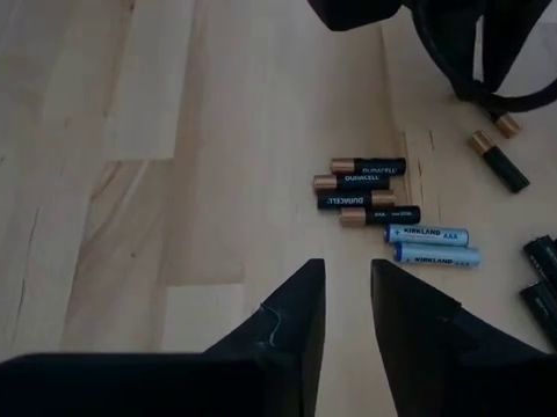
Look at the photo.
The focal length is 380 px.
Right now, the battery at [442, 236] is 10.9 centimeters from the gripper tips.
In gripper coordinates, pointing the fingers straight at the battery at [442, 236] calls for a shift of 6.0 centimeters to the right and 2.7 centimeters down.
